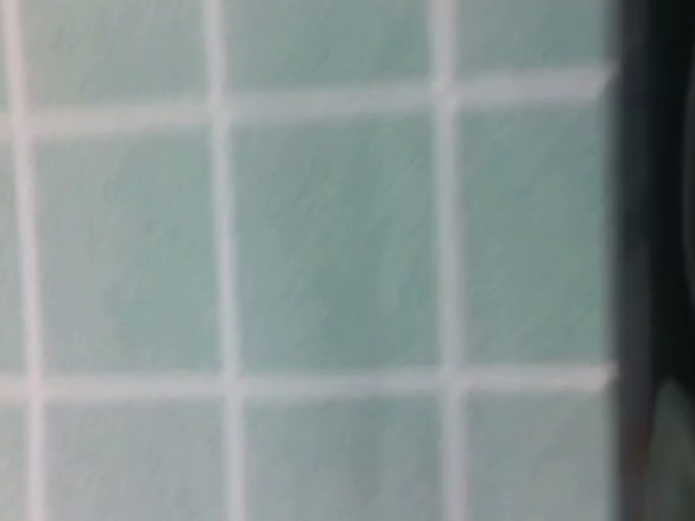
> Find the depth of the spot at (173, 482). Reply in plain English.
Estimated at 225 millimeters.
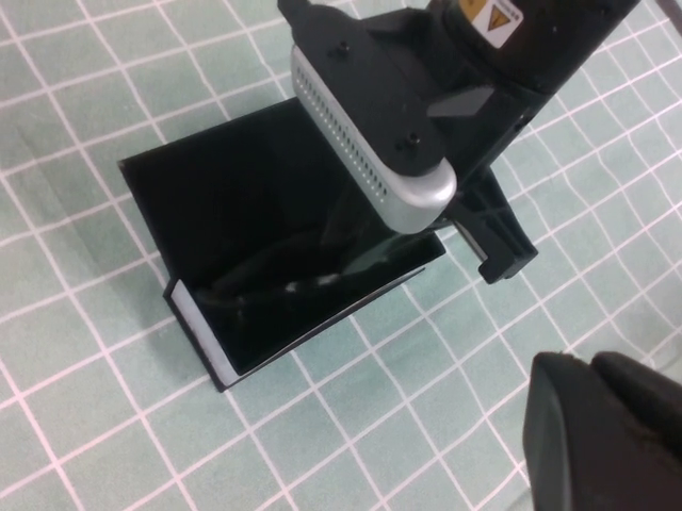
> Find the depth of the case at (213, 192). Reply in plain English.
Estimated at 366 millimeters.
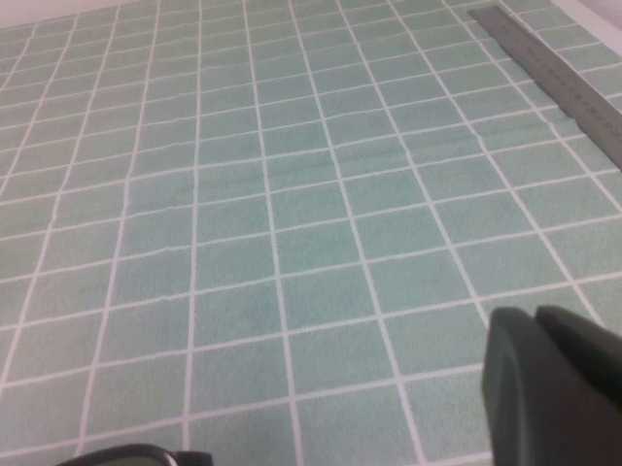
> Find the depth of the grey metal strip at (554, 73). Reply in plain English.
Estimated at 444 millimeters.
